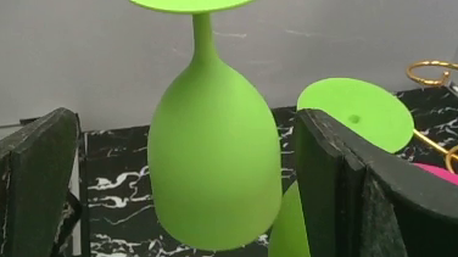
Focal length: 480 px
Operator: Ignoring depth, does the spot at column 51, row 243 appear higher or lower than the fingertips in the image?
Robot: In the image, the spot at column 51, row 243 appears lower than the fingertips.
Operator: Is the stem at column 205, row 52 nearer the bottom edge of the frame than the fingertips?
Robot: No.
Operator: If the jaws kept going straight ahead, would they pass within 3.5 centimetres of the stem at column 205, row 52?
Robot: no
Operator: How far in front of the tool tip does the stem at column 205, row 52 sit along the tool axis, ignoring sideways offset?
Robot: I'd say 71 millimetres.
